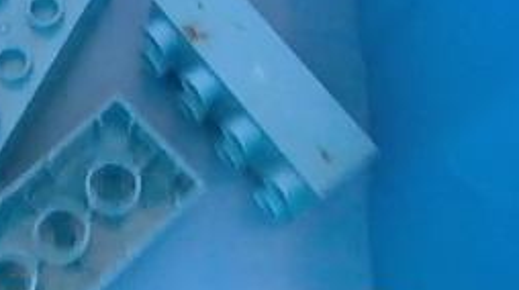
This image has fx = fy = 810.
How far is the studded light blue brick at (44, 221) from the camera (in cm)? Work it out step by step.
Real span: about 3.1 cm
Opposite edges: (12, 186), (104, 285)
Span in the image = sqrt((104 - 12)^2 + (285 - 186)^2) = 135 px
Depth = focal length * real span / span in the image = 810 * 3.1 / 135 = 18.6 cm
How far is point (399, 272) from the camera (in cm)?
19.0
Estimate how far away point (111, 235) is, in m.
0.190
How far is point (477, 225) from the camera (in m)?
0.153
